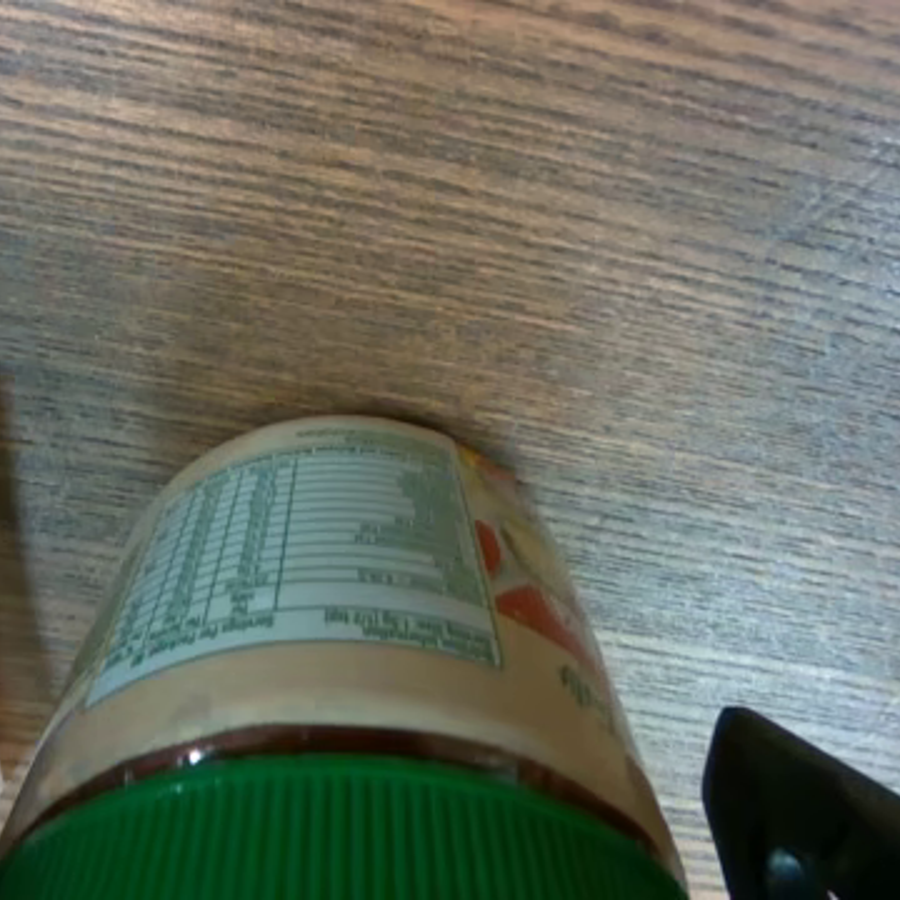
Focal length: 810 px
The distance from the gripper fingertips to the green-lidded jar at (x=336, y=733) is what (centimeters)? ~3.7 centimeters
